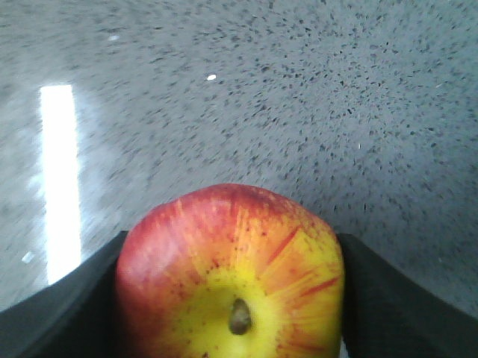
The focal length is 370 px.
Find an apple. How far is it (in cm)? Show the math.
Pixel: (229, 271)
Edges: (116, 270), (343, 270)
Size in the image = 343 − 116 = 227 px
True size ≈ 5.9 cm
Depth = focal length × true size ÷ size in the image = 370 × 5.9 ÷ 227 = 9.6 cm
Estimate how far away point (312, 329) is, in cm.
9.1
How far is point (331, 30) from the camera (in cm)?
22.8
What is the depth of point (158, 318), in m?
0.091
